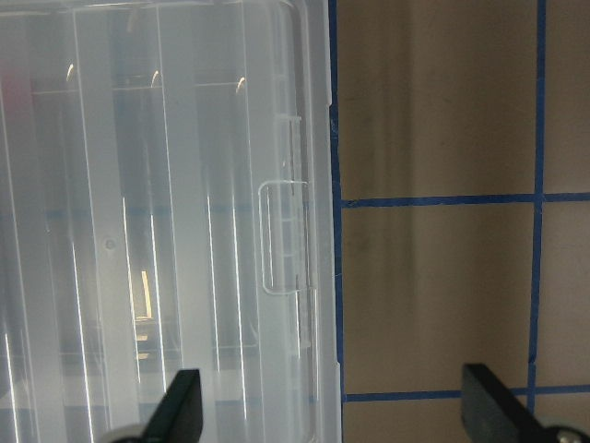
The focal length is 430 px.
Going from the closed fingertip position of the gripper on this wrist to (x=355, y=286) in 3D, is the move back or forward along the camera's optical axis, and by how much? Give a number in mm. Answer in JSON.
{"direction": "forward", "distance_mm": 352}

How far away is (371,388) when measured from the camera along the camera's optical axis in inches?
20.76

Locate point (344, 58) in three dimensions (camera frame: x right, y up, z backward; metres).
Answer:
(0.053, 0.183, -0.482)

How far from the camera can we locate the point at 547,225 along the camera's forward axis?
506 millimetres

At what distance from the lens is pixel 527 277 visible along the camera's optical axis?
51.3cm

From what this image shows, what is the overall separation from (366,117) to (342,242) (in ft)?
0.480

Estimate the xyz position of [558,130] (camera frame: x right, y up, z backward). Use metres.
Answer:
(0.302, 0.105, -0.494)

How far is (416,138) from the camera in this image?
1.620 feet

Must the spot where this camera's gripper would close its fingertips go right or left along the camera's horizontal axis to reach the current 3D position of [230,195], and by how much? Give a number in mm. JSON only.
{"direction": "left", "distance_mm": 88}

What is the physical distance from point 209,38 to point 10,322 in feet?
1.343

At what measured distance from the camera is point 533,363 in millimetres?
526

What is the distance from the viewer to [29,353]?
516 millimetres

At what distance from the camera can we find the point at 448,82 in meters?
0.487

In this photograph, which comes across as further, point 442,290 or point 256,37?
point 442,290

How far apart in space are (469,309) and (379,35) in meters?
0.337

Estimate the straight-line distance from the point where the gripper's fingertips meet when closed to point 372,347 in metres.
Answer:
0.382

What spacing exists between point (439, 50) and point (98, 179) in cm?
41.5

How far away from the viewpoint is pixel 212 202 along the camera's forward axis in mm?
498

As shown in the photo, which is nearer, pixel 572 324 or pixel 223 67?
pixel 223 67

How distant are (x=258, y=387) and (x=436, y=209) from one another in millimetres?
303

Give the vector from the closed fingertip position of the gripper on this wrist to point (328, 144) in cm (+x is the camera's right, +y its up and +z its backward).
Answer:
(2.5, 14.6, -33.2)

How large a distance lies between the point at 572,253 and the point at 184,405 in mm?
528

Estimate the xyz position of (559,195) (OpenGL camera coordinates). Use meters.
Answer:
(0.308, 0.031, -0.503)

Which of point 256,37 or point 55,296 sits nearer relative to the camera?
point 256,37

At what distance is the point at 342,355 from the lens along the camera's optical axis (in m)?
0.523
